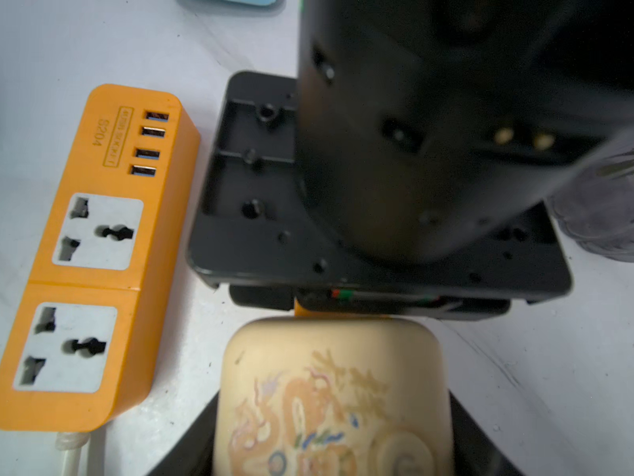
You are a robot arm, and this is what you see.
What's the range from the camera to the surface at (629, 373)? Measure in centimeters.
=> Looks like 17.5 cm.
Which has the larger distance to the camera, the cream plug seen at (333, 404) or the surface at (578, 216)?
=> That would be the surface at (578, 216).
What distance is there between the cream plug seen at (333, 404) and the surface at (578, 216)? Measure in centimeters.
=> Just about 22.7 cm.
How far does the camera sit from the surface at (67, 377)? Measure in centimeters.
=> About 12.0 cm.
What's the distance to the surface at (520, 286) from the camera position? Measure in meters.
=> The camera is 0.068 m from the surface at (520, 286).
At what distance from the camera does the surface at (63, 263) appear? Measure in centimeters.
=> Somewhere near 13.0 cm.
